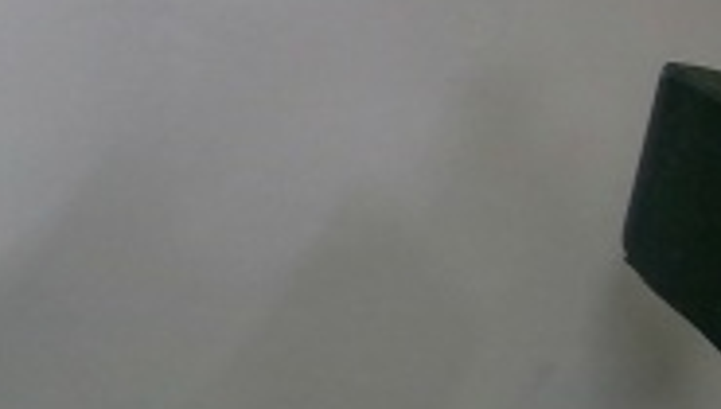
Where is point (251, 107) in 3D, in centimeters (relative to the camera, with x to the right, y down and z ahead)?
(-1.7, -1.5, 13.2)

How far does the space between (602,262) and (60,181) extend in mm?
79

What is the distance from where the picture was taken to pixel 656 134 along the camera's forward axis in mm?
99

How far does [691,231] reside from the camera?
0.096 m

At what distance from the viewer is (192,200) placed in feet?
0.411

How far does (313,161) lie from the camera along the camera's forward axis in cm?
13.0

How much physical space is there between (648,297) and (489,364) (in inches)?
0.97

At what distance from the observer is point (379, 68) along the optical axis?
5.41 inches

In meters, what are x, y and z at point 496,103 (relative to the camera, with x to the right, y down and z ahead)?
(0.020, -0.016, 0.138)

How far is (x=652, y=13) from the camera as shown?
14.7 cm

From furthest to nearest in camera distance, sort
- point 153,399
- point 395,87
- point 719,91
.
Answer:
point 395,87 > point 153,399 > point 719,91

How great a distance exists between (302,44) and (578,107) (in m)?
0.044

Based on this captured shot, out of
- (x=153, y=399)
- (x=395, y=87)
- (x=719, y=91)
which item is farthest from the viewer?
(x=395, y=87)

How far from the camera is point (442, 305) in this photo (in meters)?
0.125

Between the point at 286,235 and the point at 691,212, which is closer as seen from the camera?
the point at 691,212

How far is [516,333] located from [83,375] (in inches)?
2.35

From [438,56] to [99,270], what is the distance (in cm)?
6.3

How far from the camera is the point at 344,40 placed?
13.8 centimetres

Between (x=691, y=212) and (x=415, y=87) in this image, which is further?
(x=415, y=87)

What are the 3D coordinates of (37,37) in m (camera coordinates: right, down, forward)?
(-0.053, -0.027, 0.131)

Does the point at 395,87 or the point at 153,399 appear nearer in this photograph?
the point at 153,399

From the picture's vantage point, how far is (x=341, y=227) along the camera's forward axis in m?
0.127

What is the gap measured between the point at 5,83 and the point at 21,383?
0.048m
